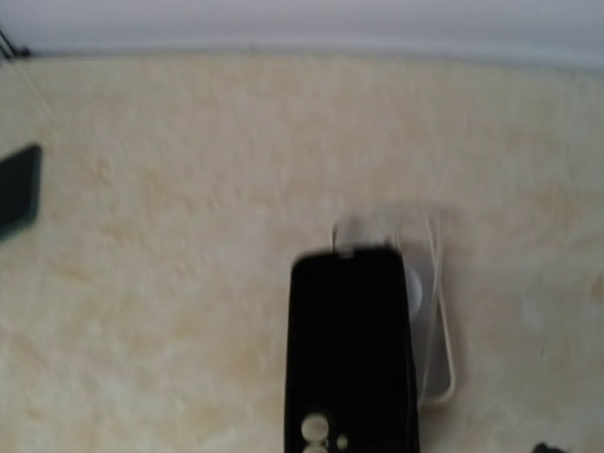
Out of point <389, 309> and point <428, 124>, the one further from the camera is point <428, 124>.
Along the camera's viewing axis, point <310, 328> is 31 cm out.
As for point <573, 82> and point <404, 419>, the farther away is point <573, 82>.
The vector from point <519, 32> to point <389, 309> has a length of 35 cm.
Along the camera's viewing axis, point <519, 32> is 47 cm out.
